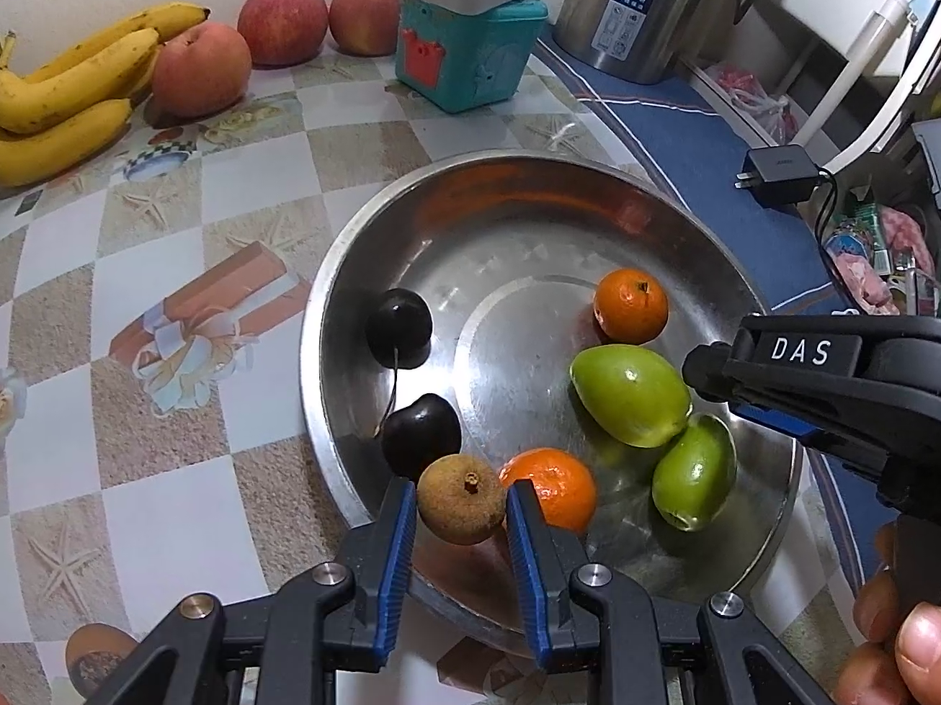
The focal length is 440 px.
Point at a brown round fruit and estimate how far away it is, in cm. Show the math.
Position in the image: (457, 489)
Opposite edges: (441, 458), (480, 542)
Size in the image = √((480 − 441)² + (542 − 458)²) = 93 px
Actual size ≈ 2.6 cm
Distance from the camera = focal length × actual size / size in the image = 440 × 2.6 / 93 = 12.3 cm
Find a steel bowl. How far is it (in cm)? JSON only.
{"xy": [506, 242], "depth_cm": 21.8}
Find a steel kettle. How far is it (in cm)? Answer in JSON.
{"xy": [598, 24], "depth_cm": 30.8}
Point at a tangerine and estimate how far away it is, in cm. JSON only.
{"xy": [565, 485], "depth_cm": 14.4}
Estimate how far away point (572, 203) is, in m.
0.222
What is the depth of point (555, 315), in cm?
20.9
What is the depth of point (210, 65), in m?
0.195
